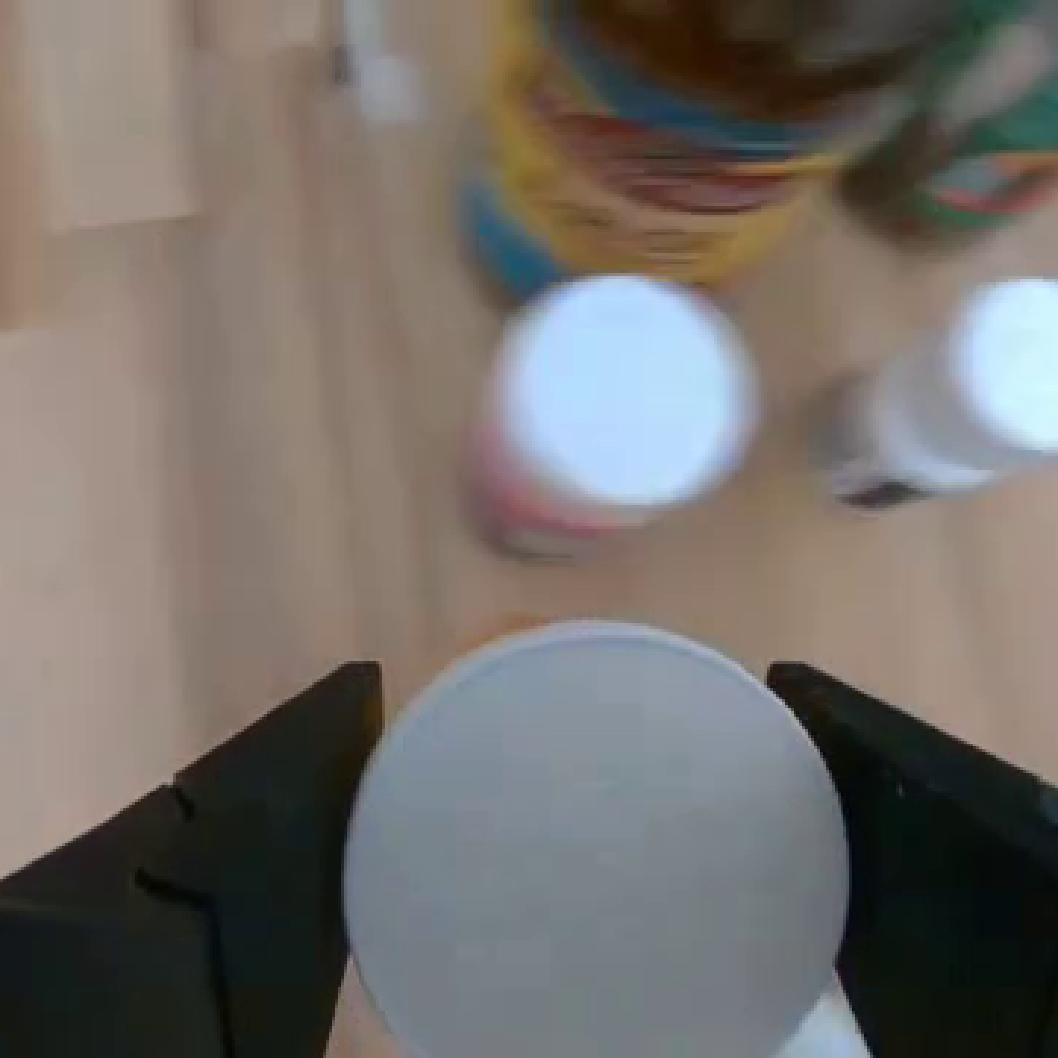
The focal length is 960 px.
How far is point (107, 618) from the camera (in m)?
0.251
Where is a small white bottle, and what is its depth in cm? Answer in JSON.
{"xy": [983, 407], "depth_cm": 17.2}
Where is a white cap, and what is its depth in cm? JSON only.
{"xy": [624, 398], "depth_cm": 14.7}
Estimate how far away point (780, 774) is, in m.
0.081
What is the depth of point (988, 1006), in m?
0.068
